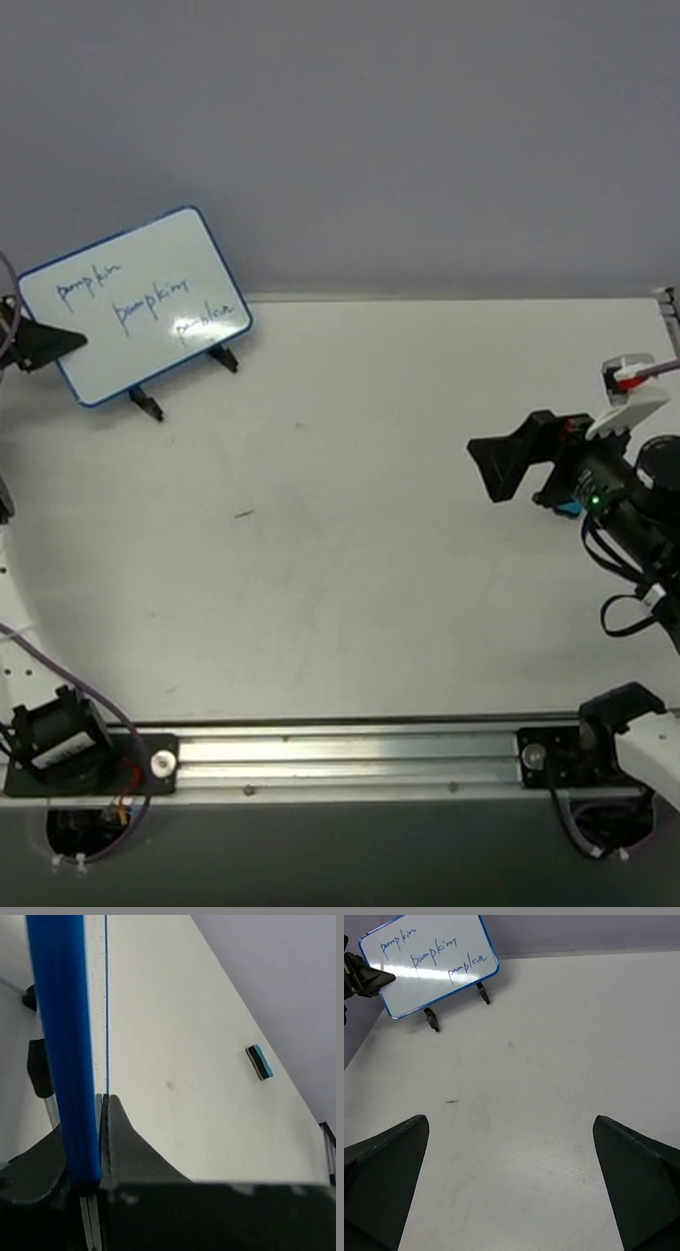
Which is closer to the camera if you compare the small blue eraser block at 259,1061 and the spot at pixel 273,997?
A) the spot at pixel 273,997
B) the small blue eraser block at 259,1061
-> B
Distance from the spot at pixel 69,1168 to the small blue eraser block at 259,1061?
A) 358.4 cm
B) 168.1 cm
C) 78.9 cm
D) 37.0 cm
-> C
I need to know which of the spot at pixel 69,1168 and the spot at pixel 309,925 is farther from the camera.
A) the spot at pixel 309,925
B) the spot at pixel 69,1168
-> A
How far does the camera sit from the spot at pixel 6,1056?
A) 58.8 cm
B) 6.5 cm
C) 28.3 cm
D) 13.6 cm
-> C
